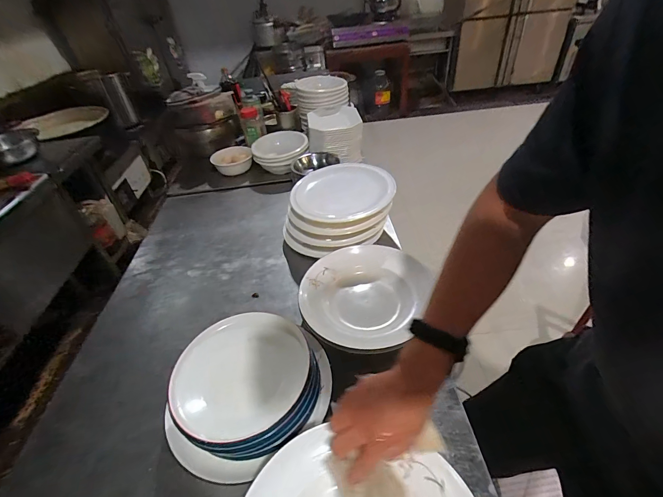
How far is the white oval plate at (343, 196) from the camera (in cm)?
91.8
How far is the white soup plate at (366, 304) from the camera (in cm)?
74.7
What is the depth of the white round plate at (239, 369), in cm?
55.8
